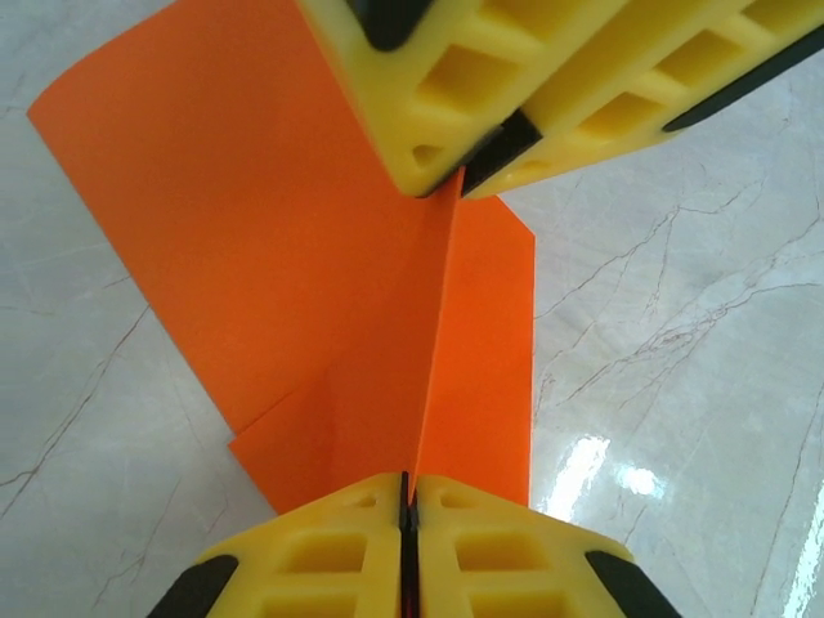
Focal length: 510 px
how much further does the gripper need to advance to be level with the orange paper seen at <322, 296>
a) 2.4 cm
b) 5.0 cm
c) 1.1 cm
b

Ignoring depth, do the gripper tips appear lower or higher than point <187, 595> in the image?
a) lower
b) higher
b

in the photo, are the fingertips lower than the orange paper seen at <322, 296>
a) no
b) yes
b

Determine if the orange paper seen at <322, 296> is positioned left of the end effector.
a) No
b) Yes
b

